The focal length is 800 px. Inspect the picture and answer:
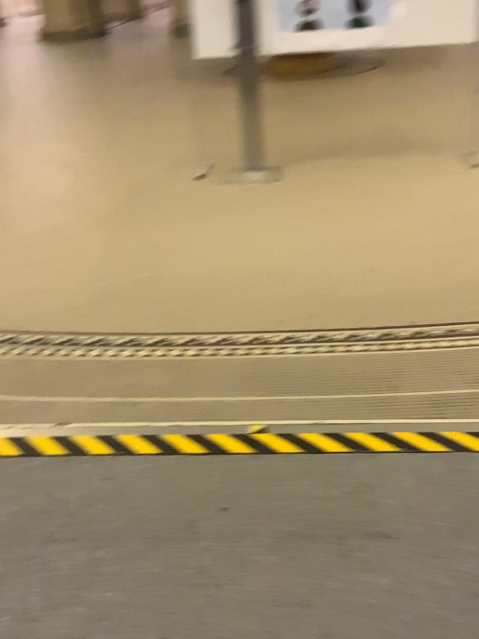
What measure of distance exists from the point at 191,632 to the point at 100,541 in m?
0.40

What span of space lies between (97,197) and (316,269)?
185 centimetres

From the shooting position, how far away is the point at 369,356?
286 centimetres

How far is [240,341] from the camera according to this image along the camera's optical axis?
304 cm

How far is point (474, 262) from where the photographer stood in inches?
142

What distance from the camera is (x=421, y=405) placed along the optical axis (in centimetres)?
253

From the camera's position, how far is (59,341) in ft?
10.3

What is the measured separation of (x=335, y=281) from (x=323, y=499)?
154cm

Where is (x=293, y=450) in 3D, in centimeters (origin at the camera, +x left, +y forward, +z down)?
(-16, 235, 39)

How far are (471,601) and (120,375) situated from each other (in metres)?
1.50

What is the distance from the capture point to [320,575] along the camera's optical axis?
6.13ft

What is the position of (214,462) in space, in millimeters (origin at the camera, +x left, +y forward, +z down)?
(73, 2330, 414)

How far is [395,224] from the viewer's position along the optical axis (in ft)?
13.8

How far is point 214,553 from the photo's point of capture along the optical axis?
197cm

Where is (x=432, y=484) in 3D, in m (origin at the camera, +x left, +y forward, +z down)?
(-0.52, 2.16, 0.45)

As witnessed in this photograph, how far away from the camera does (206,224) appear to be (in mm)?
4386
